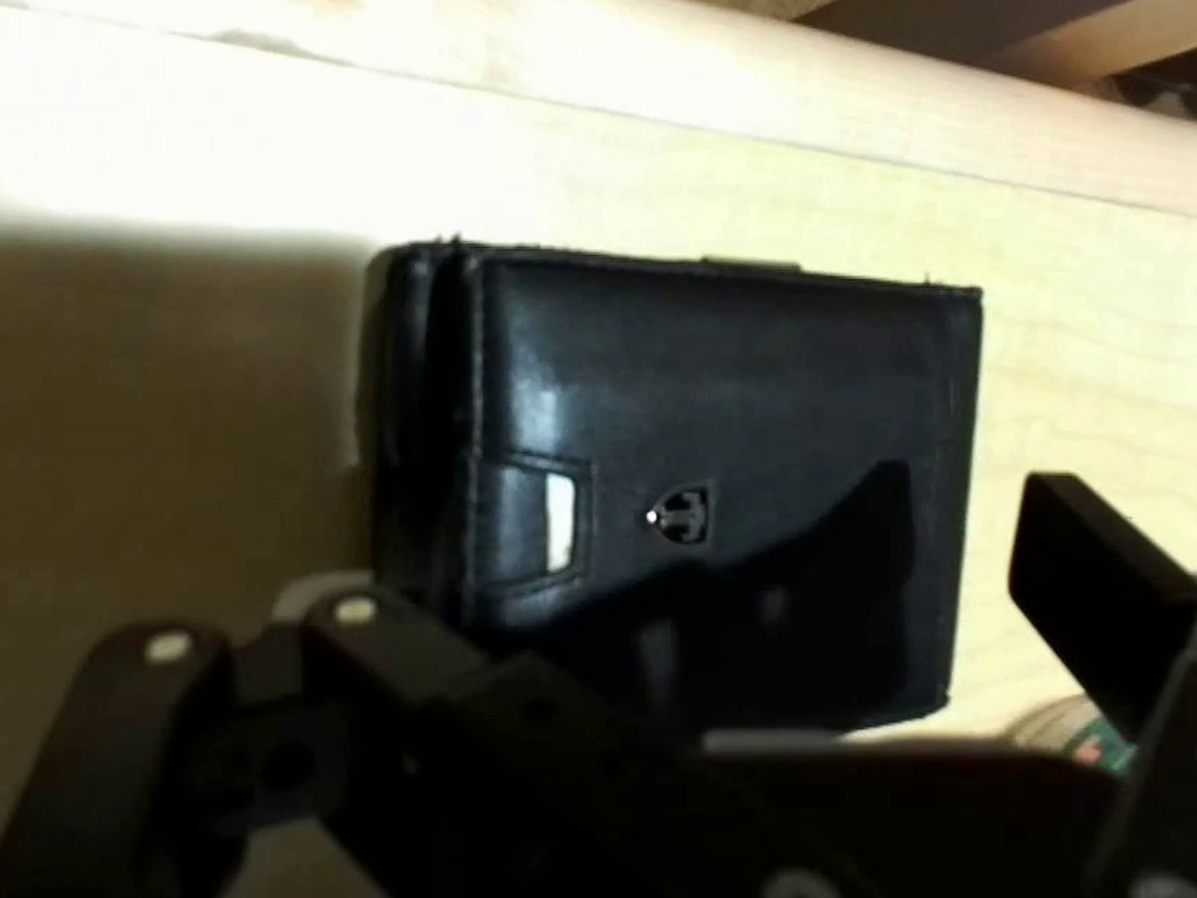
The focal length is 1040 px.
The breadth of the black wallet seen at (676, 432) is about 7 cm.
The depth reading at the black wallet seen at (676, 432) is 17 cm.
